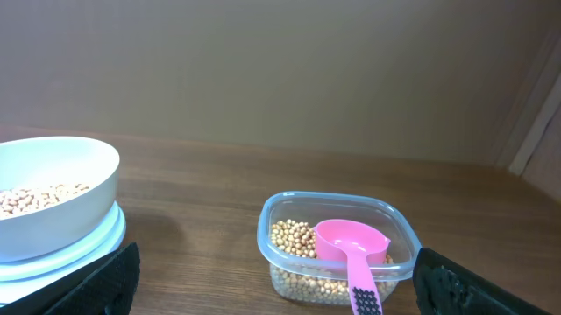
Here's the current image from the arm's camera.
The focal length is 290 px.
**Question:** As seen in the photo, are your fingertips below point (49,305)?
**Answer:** no

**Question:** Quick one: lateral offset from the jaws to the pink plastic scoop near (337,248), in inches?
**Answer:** 2.2 in to the right

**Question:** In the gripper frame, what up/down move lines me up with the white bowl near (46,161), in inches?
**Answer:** 3.0 in down

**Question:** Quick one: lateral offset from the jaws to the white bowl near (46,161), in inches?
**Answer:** 11.3 in to the left

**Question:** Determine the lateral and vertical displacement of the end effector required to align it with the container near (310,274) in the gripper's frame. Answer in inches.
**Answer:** 1.1 in to the right / 4.8 in down

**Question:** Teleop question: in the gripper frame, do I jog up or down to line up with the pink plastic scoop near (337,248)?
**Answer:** down

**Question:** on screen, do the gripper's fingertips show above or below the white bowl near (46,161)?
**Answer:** below

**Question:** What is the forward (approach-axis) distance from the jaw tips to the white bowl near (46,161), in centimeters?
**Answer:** 23.8 cm

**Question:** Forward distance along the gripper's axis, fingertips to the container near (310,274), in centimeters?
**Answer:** 10.9 cm

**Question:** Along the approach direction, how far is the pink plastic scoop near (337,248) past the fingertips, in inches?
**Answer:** 5.3 in

